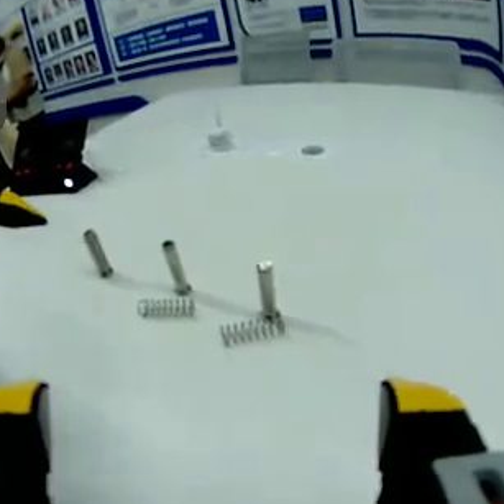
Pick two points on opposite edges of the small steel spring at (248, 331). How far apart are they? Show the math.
True span ≈ 5.1 cm
Opposite edges: (223, 336), (284, 325)
Span in pixels = √((284 - 223)² + (336 - 325)²) = 62 px
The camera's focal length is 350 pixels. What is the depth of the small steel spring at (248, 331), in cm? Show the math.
Depth = focal length · true span / span in pixels = 350 · 5.1 / 62 = 28.8 cm
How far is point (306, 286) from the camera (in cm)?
30.3
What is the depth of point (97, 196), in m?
0.569
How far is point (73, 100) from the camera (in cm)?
318.8
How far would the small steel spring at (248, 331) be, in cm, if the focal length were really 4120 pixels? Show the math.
Depth = focal length · true span / span in pixels = 4120 · 5.1 / 62 = 338.9 cm
